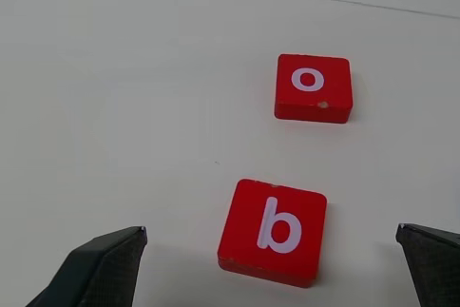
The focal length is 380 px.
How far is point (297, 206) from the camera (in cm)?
12.0
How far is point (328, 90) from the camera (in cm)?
15.0
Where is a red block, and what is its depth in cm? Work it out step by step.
Location: (274, 227)
Edge pixels: (226, 223), (320, 242)
Size in pixels = √((320 − 226)² + (242 − 223)²) = 96 px
Physical size ≈ 2.9 cm
Distance from the camera = focal length × physical size ÷ size in pixels = 380 × 2.9 ÷ 96 = 11.5 cm
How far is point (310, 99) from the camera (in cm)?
14.8
